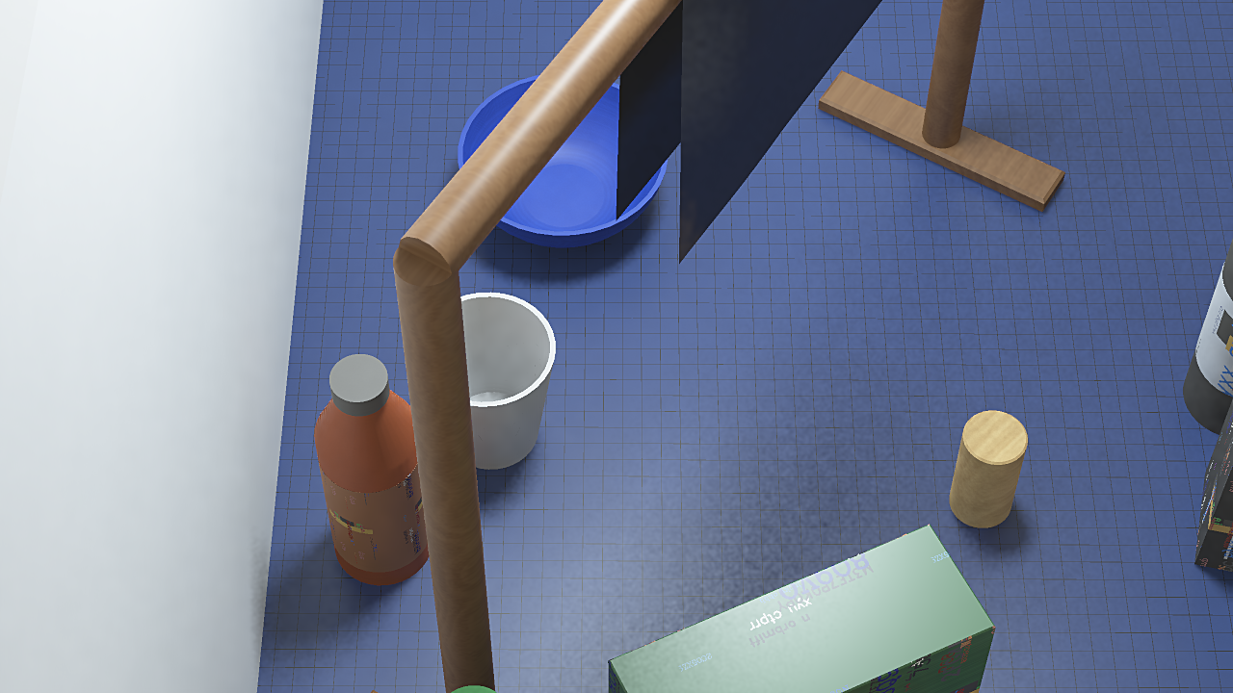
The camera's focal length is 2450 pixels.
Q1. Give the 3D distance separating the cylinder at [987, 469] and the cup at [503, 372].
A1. 29 centimetres

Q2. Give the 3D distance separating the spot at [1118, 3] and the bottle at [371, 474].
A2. 65 centimetres

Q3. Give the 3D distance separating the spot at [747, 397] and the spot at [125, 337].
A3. 54 centimetres

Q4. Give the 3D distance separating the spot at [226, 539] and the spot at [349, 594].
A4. 15 centimetres

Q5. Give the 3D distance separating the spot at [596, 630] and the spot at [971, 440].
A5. 23 centimetres

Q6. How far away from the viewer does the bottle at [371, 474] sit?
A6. 128 centimetres

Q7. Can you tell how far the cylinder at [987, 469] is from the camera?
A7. 134 centimetres

